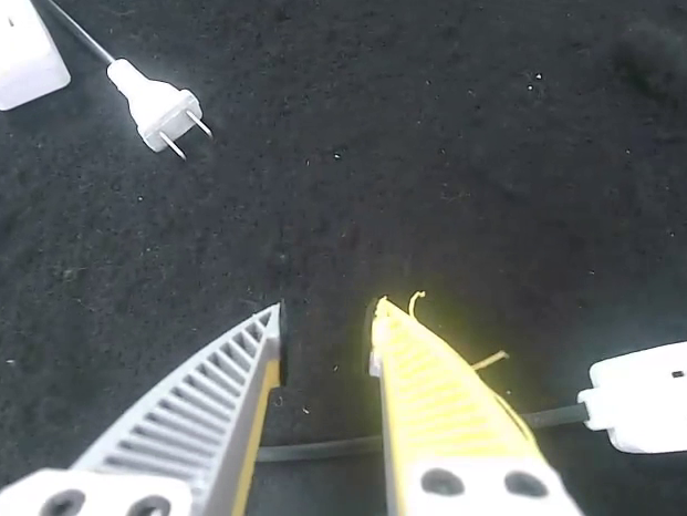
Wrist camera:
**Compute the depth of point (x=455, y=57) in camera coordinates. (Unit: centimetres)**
~21.8 cm

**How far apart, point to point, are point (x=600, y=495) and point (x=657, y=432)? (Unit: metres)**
~0.029 m

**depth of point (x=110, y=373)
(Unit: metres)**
~0.165 m

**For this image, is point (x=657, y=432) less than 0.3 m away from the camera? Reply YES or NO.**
YES

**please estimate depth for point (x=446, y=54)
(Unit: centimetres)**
~21.9 cm

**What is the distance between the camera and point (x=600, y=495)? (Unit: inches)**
~6.2 in

